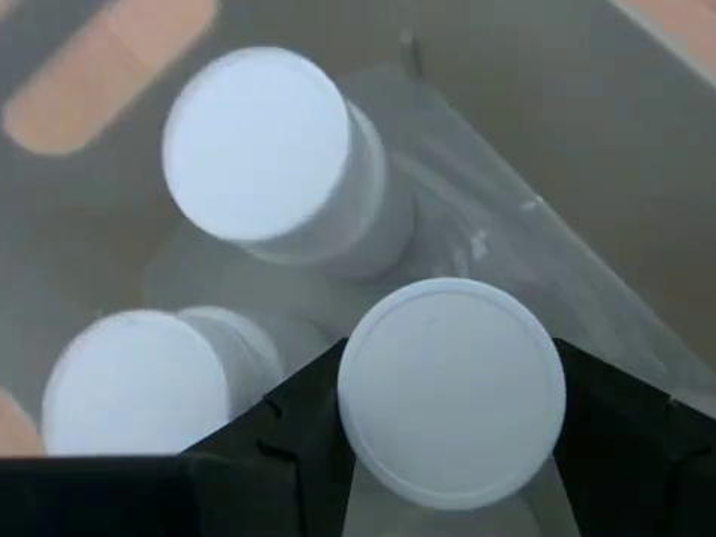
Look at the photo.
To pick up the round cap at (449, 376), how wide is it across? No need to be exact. about 4 centimeters
